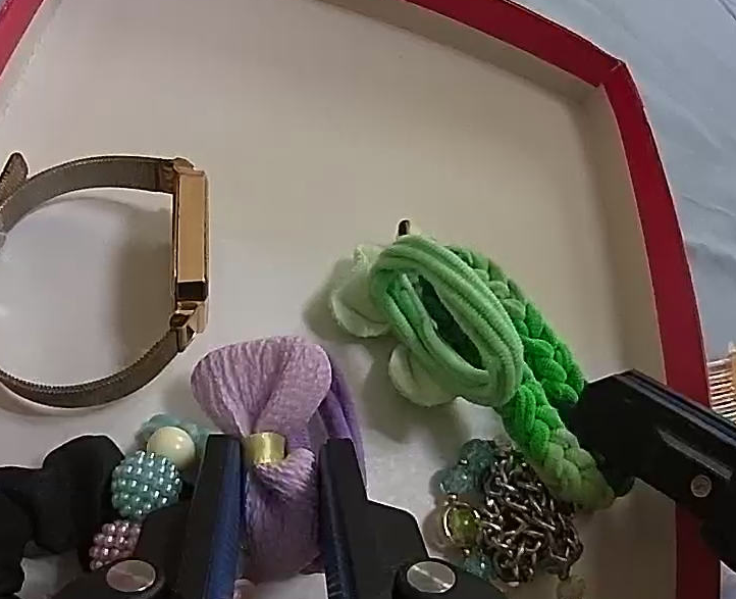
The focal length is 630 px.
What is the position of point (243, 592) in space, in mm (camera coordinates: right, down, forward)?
(-25, 63, 123)

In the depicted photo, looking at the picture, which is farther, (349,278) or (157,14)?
(157,14)

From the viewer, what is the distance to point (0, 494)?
0.307 feet

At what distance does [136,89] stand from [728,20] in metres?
0.408

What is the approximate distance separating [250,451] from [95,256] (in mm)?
61

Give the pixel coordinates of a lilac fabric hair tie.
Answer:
[277,407]

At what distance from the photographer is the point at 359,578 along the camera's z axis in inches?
3.24

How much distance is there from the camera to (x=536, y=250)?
200mm

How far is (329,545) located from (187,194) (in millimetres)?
78

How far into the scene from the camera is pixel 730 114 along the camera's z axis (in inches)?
12.06

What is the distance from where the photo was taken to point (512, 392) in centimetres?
14.3

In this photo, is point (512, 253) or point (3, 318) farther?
point (512, 253)

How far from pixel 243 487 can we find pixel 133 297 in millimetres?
53

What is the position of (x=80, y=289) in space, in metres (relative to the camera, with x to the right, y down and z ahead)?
(-0.066, -0.002, 0.135)

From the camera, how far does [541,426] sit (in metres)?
0.143

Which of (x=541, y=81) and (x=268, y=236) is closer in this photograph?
(x=268, y=236)

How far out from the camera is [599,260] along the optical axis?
21.2 cm

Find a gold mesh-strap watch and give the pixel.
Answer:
[94,290]

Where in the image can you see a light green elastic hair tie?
[435,305]

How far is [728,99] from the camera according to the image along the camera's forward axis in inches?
12.32
